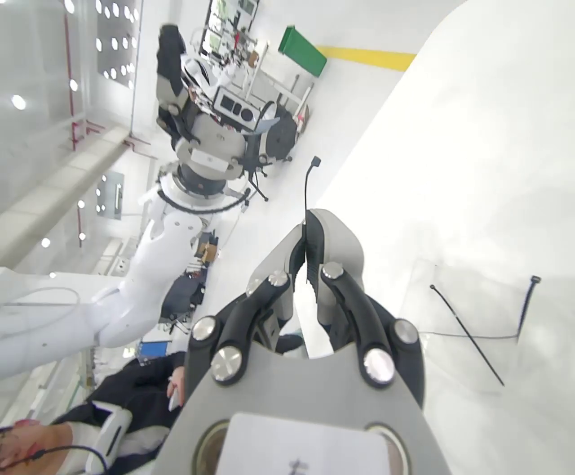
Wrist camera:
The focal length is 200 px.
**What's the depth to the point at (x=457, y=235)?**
around 9.0in

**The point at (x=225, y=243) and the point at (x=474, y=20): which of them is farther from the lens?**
the point at (x=225, y=243)

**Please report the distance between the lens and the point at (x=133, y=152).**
around 214.4in

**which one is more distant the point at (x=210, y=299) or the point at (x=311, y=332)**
the point at (x=210, y=299)

